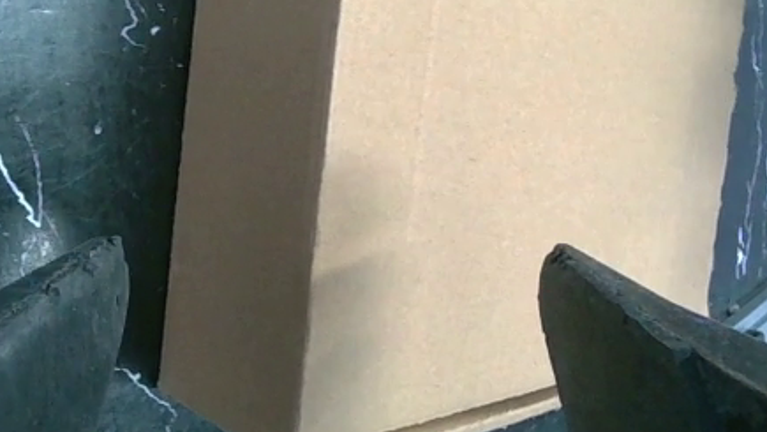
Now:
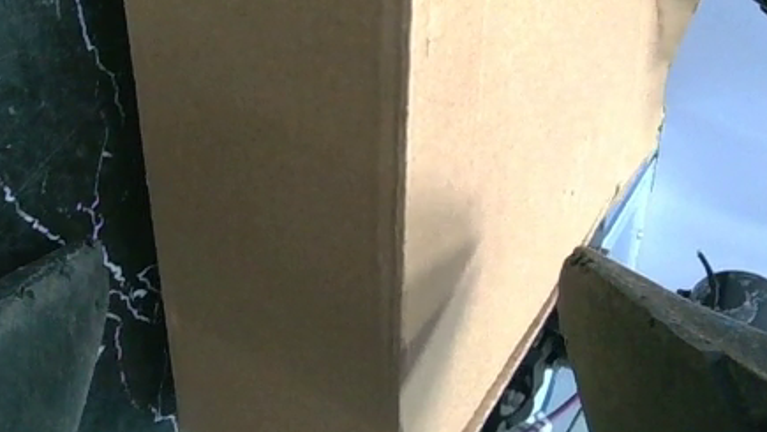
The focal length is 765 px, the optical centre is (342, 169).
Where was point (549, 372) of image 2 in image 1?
out of view
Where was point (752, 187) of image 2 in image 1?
out of view
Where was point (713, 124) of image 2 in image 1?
out of view
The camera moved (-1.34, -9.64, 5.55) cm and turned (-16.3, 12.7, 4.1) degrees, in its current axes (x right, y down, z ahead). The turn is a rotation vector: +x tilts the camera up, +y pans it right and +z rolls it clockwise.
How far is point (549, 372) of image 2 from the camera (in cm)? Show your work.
In image 1: out of view, so can't triangulate
Depth ≈ 51.8 cm
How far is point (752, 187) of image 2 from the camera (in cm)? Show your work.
In image 1: out of view, so can't triangulate
Depth ≈ 69.1 cm
